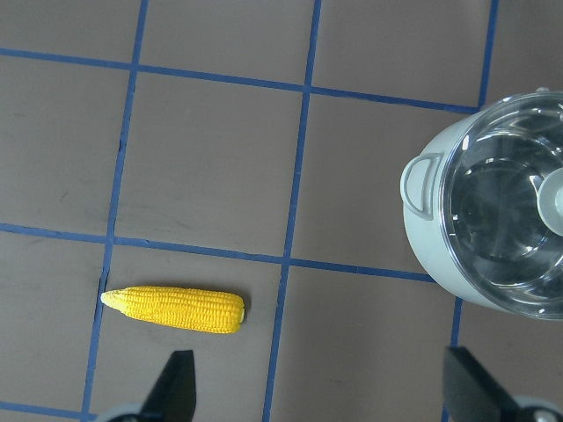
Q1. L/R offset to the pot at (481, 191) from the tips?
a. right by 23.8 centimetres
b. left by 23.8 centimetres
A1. a. right by 23.8 centimetres

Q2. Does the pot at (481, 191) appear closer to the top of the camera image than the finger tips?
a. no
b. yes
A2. b. yes

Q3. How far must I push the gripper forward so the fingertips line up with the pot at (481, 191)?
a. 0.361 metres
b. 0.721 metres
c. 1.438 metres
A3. a. 0.361 metres

